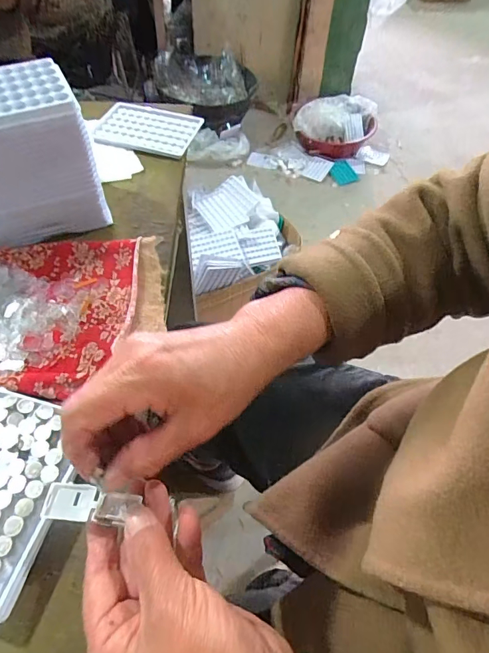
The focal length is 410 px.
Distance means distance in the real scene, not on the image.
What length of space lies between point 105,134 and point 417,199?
41.2 cm

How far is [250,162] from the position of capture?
1.684 m

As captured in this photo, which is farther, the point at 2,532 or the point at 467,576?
the point at 2,532

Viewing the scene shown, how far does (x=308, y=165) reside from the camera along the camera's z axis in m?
1.671

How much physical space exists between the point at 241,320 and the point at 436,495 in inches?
5.75

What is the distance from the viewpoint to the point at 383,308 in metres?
0.277

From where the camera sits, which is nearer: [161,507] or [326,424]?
[161,507]

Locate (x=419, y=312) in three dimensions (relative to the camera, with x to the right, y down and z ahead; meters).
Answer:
(0.130, -0.011, 0.306)

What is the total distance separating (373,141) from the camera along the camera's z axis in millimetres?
1719

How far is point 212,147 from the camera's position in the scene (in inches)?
62.98

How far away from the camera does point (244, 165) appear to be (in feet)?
5.469

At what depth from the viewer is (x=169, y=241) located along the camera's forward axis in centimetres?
44.0

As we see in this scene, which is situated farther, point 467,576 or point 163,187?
point 163,187

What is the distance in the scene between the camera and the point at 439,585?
165 millimetres

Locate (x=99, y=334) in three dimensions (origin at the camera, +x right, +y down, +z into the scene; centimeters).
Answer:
(-12.3, 0.7, 35.2)

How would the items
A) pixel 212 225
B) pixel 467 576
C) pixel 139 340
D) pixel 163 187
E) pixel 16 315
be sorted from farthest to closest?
pixel 212 225
pixel 163 187
pixel 16 315
pixel 139 340
pixel 467 576

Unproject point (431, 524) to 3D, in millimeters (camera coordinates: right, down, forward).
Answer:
(80, 84, 176)

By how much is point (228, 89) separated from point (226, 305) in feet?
3.819

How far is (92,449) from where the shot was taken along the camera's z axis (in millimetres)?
220

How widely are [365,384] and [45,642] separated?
0.329m

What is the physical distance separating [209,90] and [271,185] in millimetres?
447

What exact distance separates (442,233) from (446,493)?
18.4cm

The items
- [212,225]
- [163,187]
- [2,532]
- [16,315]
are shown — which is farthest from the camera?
[212,225]
